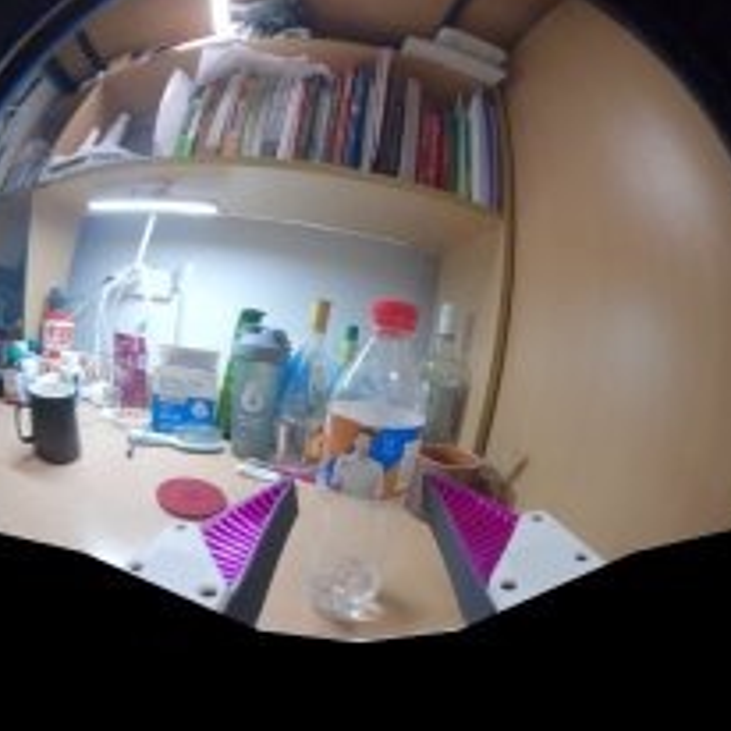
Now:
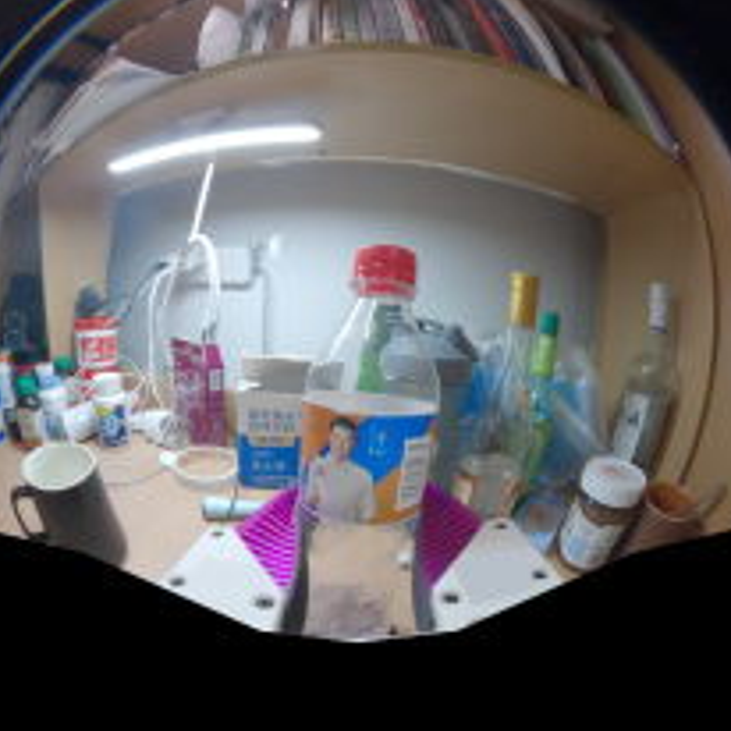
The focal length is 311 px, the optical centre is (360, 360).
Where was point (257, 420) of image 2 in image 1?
[165, 384]
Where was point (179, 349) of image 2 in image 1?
[118, 340]
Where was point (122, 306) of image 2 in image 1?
[80, 306]
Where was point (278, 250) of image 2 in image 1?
[191, 275]
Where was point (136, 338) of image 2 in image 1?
[88, 331]
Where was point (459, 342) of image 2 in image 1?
[278, 338]
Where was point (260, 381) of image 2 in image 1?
[170, 359]
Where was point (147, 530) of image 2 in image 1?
[94, 445]
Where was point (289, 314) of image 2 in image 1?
[194, 322]
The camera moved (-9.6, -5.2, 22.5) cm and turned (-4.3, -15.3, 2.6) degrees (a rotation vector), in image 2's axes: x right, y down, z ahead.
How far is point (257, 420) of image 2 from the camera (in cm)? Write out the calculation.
In image 1: (165, 384)
Lens distortion: too large to triangulate
Estimated depth ≈ 33.6 cm
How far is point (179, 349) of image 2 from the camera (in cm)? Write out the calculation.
In image 1: (118, 340)
Lens distortion: too large to triangulate
Estimated depth ≈ 41.1 cm
